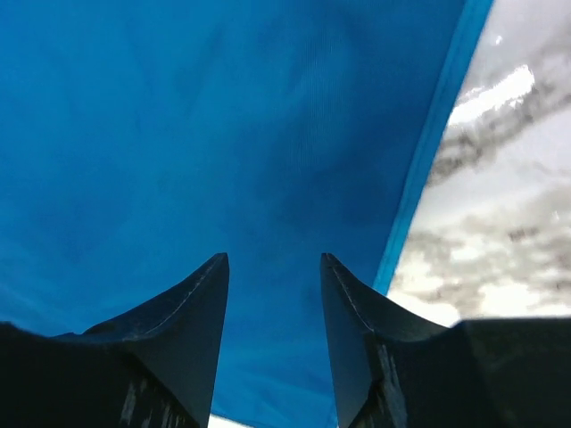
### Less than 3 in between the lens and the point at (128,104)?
nope

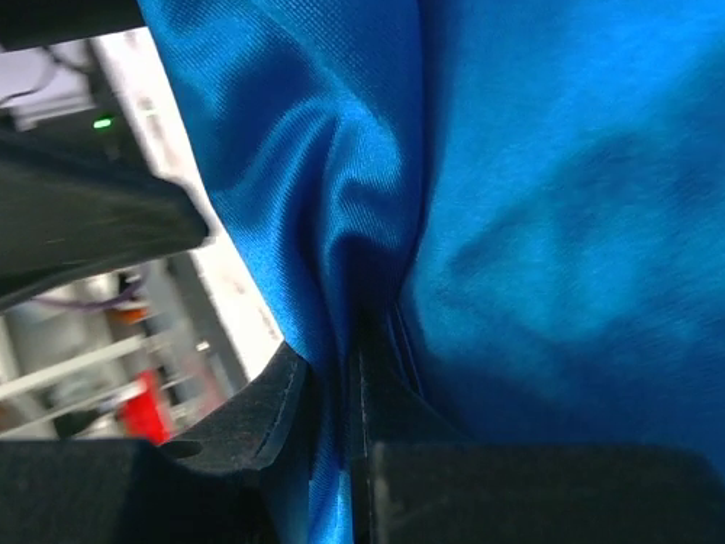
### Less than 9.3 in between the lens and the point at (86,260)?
yep

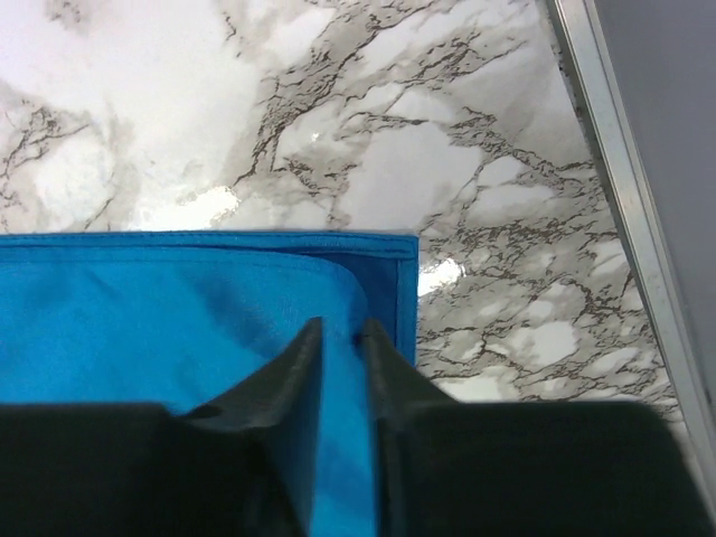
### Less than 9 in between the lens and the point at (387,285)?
yep

